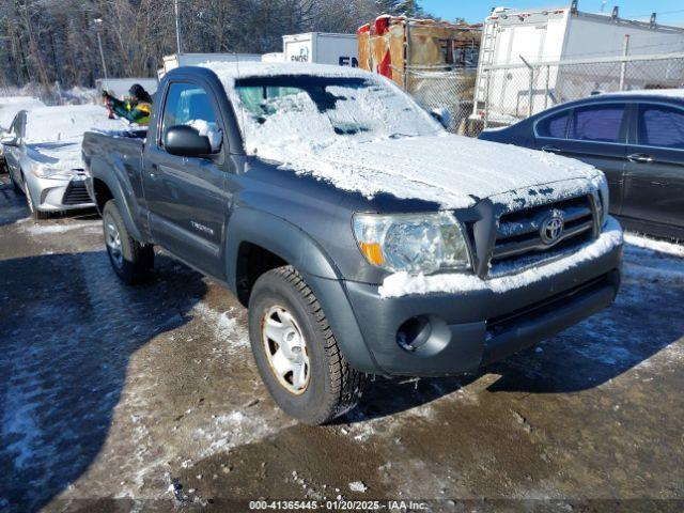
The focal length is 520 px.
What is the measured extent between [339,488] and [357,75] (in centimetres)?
288

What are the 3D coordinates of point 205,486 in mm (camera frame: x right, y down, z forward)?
(-621, 1050, 2373)

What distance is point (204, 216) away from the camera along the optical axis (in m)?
3.24

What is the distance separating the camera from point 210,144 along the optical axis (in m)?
3.01

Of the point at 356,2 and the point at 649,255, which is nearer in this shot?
the point at 649,255

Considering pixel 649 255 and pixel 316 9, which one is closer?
pixel 649 255

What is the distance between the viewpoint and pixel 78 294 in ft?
15.6

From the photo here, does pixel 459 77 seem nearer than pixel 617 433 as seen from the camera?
No

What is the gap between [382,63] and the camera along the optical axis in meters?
13.7

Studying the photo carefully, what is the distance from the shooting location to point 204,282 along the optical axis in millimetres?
4953

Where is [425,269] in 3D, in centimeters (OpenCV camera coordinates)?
(36, 6, 221)

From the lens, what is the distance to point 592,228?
284cm

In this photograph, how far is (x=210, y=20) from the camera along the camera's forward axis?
169 feet

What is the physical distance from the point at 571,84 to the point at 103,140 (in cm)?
940

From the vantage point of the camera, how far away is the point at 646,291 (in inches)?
174

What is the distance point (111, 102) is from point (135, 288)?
477 cm

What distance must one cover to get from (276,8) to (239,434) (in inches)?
2270

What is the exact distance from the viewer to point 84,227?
722 cm

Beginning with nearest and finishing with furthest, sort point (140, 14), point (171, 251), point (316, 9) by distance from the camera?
1. point (171, 251)
2. point (140, 14)
3. point (316, 9)

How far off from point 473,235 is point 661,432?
156 centimetres

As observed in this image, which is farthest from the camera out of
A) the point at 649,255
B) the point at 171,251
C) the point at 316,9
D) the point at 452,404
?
the point at 316,9

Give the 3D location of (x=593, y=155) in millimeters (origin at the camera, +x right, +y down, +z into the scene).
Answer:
(2650, -1063, 5480)

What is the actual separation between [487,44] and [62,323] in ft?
36.9
